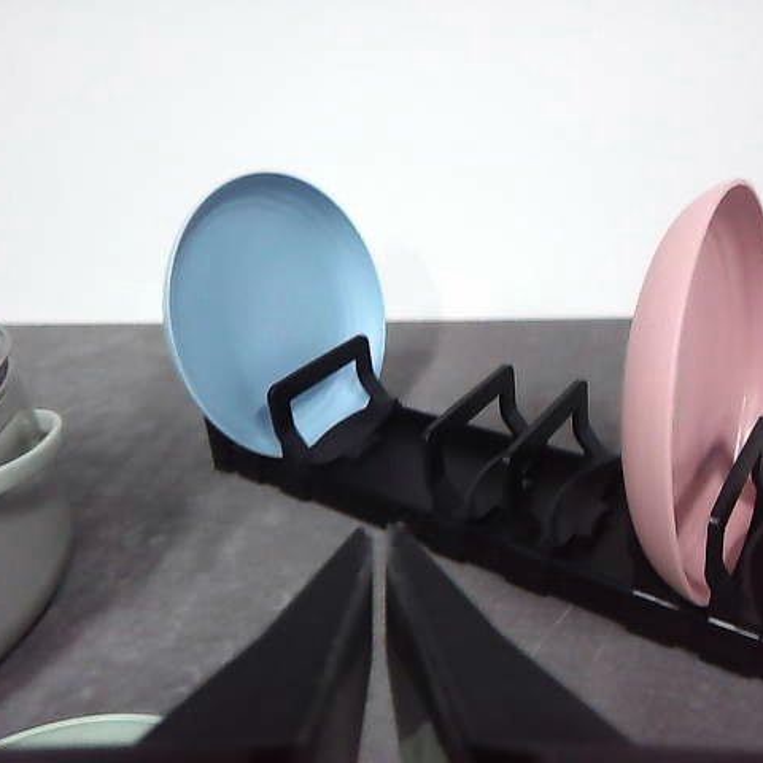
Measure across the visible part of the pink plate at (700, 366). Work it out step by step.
Actual size ≈ 17.6 cm
Opposite edges: (679, 591), (715, 188)
Size in the image = √((715 − 679)² + (591 − 188)²) = 405 px
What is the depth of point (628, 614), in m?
0.365
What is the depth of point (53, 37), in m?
0.731
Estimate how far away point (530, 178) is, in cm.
68.8
